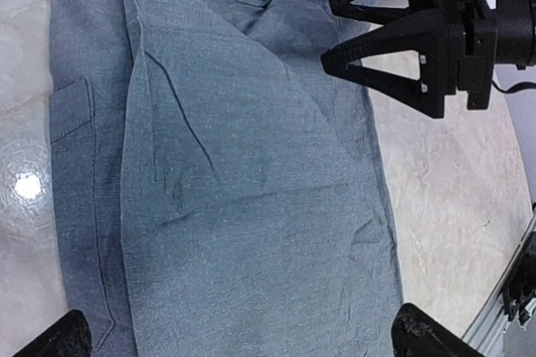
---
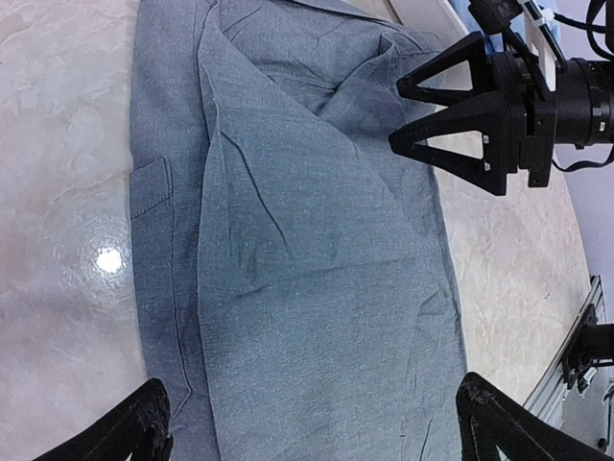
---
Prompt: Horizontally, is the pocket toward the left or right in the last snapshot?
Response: left

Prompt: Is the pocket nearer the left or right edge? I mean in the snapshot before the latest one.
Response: left

